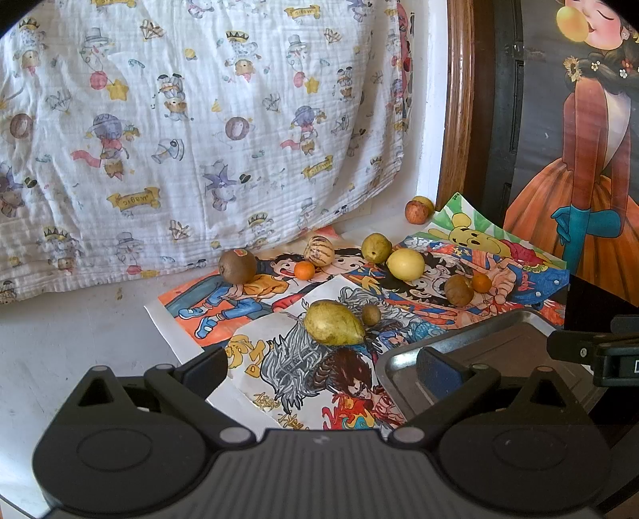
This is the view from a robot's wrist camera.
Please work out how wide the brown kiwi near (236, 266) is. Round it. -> 6 cm
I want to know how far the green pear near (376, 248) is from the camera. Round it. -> 51 cm
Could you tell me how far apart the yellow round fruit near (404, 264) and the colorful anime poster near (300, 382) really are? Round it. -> 27 cm
